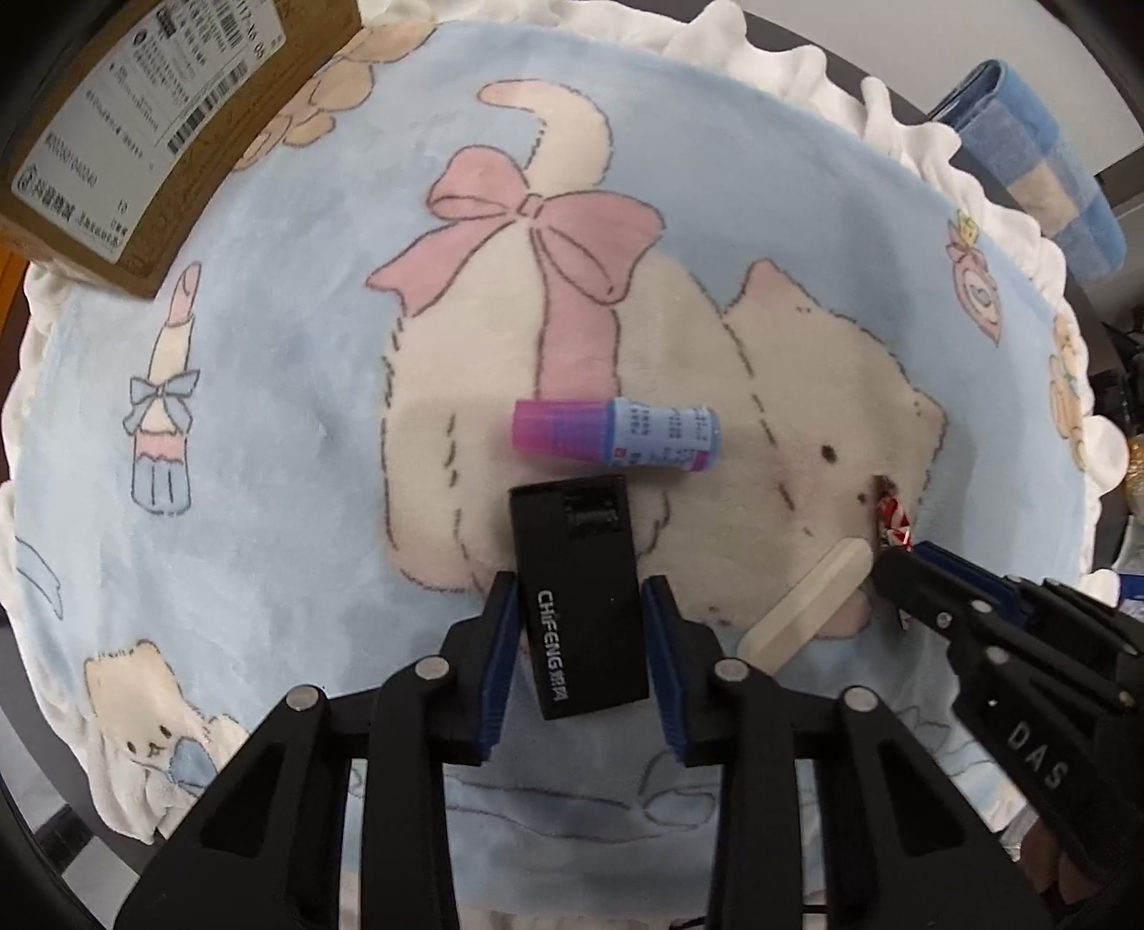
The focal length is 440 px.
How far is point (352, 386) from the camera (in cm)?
12.0
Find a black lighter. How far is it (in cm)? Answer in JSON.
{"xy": [581, 599], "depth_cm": 11.3}
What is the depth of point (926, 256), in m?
0.16
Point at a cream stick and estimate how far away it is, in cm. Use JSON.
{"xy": [808, 609], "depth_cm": 12.2}
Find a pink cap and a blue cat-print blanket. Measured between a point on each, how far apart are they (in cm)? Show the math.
Pink cap: at (558, 431), depth ≈ 11.4 cm
Blue cat-print blanket: at (300, 400), depth ≈ 11.6 cm
Difference in the image plane ≈ 8.3 cm
Depth difference = 11.6 - 11.4 = 0.2 cm
Distance = sqrt(difference in the image plane^2 + depth difference^2) = sqrt(8.3^2 + 0.2^2) = 8.3 cm
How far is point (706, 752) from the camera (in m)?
0.06
